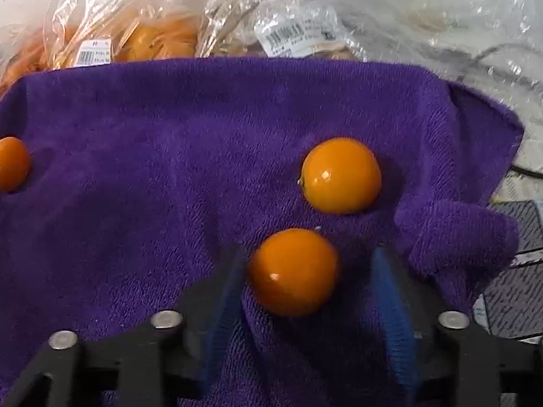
### If the aim is to nudge the small orange fruit seen at <294, 267> so it ends up nearer the smaller orange seen at <6, 166>, should the gripper contact the small orange fruit seen at <294, 267> on its right or left side from the camera's perspective?
Right.

### If an object at the centre and the smaller orange seen at <6, 166> were listed from right to left, would the smaller orange seen at <6, 166> be listed before or after the centre object?
After.

### Rejecting the object shown lower in the frame, which of the small orange fruit seen at <294, 267> or the smaller orange seen at <6, 166> would be chosen?
The smaller orange.

### If this were one lens of a stereo pair, which would show the larger disparity between left and right images: the small orange fruit seen at <294, 267> or the smaller orange seen at <6, 166>?
The small orange fruit.

### Plotting raw top-origin pixel (x, y) centers on a standard y-up chart, which point sits nearer the chart's top, the small orange fruit seen at <294, 267> or the smaller orange seen at <6, 166>?
The small orange fruit.

